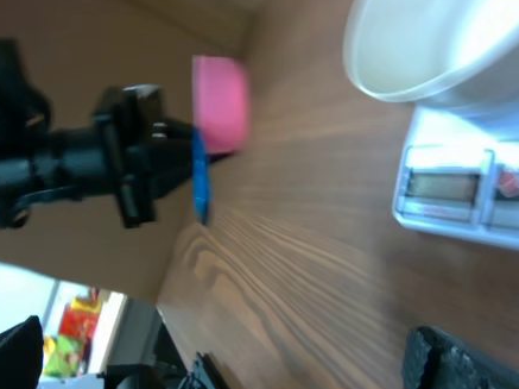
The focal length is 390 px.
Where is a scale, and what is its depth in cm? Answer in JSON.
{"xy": [507, 179], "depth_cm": 23.7}
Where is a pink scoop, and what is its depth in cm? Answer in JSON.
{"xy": [219, 76], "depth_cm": 26.8}
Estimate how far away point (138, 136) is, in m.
0.30
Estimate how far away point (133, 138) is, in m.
0.29
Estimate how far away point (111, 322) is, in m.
2.18
